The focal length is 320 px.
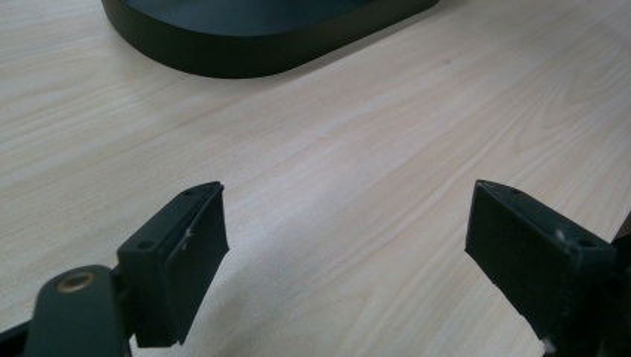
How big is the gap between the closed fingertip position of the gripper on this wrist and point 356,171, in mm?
63

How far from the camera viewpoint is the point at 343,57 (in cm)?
21.7

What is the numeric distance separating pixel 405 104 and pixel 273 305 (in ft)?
0.48

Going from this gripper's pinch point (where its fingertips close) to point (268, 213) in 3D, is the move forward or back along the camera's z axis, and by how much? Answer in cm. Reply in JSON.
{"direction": "forward", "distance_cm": 3.9}

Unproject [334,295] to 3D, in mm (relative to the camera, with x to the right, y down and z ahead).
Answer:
(8, 51, 140)

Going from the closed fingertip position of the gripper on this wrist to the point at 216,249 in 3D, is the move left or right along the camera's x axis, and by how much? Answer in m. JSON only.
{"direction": "left", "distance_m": 0.037}

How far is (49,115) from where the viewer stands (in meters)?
0.15

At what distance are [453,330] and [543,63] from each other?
241 mm

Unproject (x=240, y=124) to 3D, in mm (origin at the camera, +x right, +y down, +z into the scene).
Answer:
(-41, -29, 174)

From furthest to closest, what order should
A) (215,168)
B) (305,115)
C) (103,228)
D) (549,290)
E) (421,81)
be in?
(421,81), (305,115), (215,168), (103,228), (549,290)

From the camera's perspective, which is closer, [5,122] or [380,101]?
[5,122]

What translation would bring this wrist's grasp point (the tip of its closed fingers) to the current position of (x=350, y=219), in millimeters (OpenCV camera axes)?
(8, 13, 46)

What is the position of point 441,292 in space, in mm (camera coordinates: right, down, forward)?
(58, 53, 150)

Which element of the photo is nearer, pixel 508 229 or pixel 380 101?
pixel 508 229

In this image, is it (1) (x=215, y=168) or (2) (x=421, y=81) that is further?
(2) (x=421, y=81)

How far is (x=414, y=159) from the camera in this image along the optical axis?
186 mm

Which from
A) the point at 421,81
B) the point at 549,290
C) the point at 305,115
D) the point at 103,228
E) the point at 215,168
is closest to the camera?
the point at 549,290

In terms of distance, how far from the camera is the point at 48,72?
166mm

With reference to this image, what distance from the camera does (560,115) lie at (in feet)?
0.77

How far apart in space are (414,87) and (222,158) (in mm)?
136

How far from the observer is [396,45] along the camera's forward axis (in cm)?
23.6

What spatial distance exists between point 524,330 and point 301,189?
0.404 ft

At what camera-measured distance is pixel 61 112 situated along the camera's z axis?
157 mm

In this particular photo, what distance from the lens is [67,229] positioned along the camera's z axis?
132 mm

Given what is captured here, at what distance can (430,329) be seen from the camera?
141 mm

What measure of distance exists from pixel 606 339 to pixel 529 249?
0.066 ft

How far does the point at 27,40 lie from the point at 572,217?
320 mm
